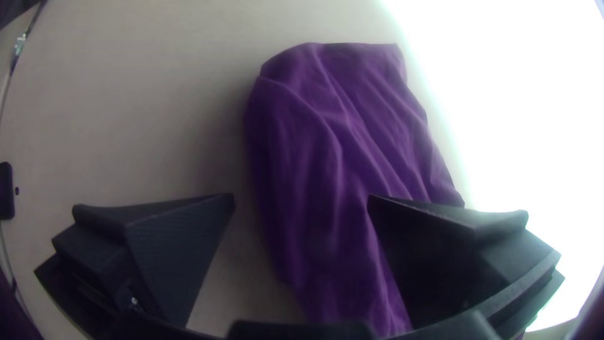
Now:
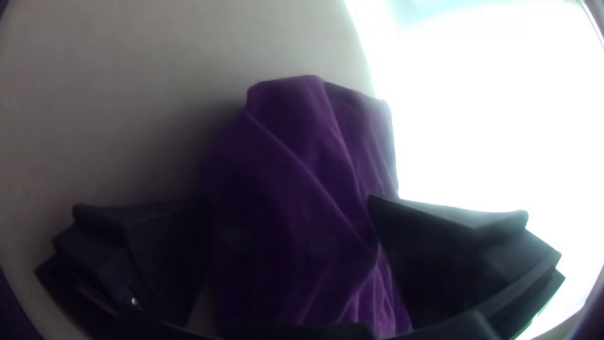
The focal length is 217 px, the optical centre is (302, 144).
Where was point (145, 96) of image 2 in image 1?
[204, 88]
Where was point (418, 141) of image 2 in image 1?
[466, 93]
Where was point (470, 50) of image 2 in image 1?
out of view
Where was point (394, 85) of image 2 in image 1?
[430, 46]
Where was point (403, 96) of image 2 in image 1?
[440, 53]
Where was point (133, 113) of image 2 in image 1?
[198, 97]
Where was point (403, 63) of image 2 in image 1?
[430, 23]
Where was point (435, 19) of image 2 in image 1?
out of view
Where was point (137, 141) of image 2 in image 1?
[203, 110]
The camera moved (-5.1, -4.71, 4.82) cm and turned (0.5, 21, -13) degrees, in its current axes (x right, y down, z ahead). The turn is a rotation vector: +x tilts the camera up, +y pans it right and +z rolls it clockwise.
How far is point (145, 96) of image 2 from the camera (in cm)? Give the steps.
In image 1: (204, 88)
Lens distortion: too large to triangulate
Depth by eye ≈ 7.6 cm
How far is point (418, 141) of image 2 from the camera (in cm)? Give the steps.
In image 1: (466, 93)
Lens distortion: too large to triangulate
Depth by eye ≈ 57.7 cm
